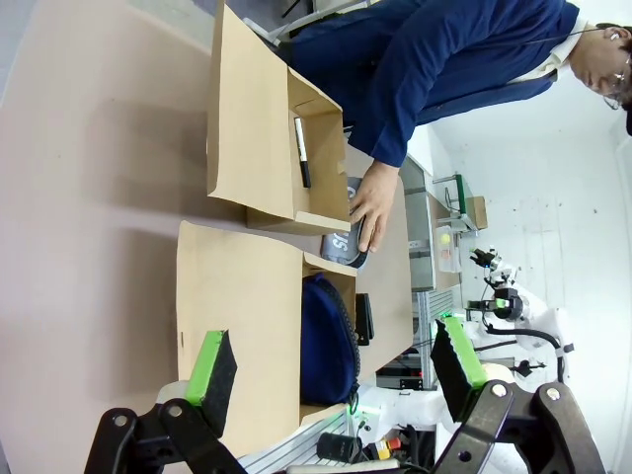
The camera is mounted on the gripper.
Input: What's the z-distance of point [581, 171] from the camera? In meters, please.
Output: Around 2.72 meters.
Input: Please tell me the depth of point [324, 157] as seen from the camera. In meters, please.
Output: I'd estimate 0.67 meters.
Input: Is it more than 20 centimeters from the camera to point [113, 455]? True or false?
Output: False
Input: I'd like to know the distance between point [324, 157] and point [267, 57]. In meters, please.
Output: About 0.26 meters apart.
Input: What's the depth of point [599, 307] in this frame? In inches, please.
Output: The depth is 98 inches.
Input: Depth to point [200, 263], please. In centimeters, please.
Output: Somewhere near 34 centimeters.
